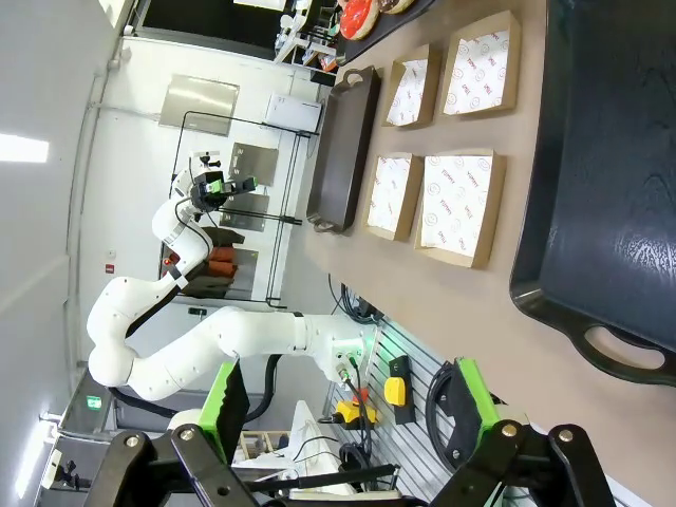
Say which is more distant from the camera: the surface at x=216, y=119 or the surface at x=40, y=158.
a. the surface at x=216, y=119
b. the surface at x=40, y=158
-> a
Say which is more distant from the camera: the surface at x=228, y=266 or the surface at x=569, y=376.
a. the surface at x=569, y=376
b. the surface at x=228, y=266
-> b
Say which is more distant from the camera: the surface at x=173, y=154 or the surface at x=23, y=157.
a. the surface at x=173, y=154
b. the surface at x=23, y=157
-> a
